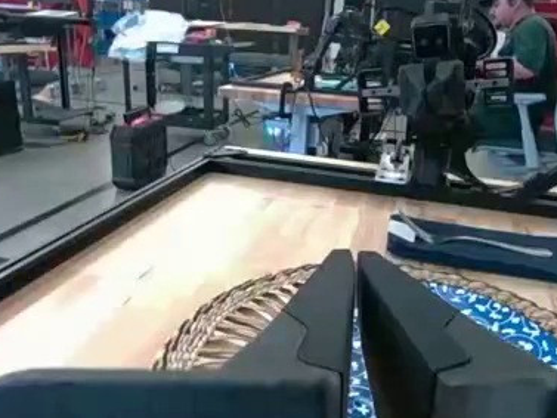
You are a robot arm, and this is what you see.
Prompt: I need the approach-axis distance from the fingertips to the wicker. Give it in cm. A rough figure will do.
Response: 25 centimetres.

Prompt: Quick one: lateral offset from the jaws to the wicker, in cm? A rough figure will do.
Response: Left 8 centimetres.

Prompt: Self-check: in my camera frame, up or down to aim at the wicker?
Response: Down.

